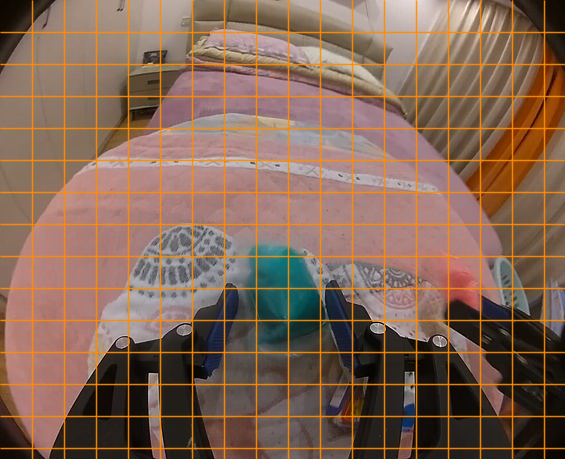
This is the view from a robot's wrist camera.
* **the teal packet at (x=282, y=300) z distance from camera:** 0.105 meters
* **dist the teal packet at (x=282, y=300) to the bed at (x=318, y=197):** 0.109 meters
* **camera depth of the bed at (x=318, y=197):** 0.187 meters
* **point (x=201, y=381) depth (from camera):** 0.092 meters
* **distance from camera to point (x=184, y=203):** 0.146 meters
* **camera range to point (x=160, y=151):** 0.171 meters
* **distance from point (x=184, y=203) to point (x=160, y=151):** 0.075 meters
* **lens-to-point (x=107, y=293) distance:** 0.098 meters
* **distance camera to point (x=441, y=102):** 1.432 meters
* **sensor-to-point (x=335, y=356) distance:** 0.120 meters
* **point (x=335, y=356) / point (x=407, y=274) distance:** 0.101 meters
